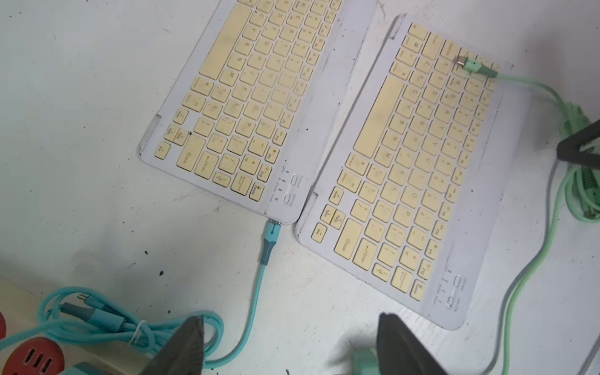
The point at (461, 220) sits 0.252 meters from the camera.
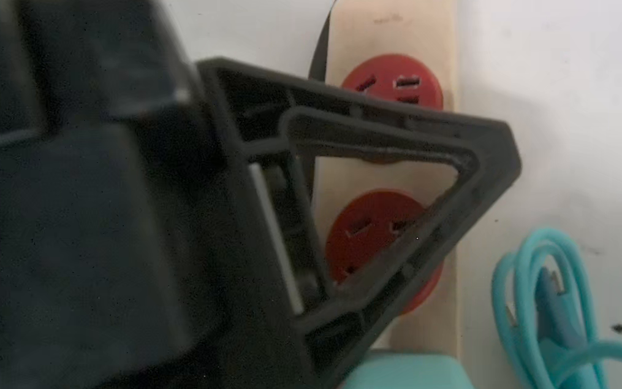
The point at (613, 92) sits 0.138 meters from the camera.
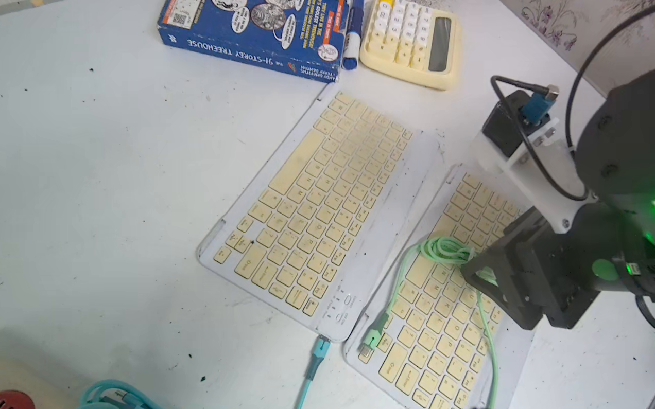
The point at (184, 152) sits 0.373 meters from the camera.
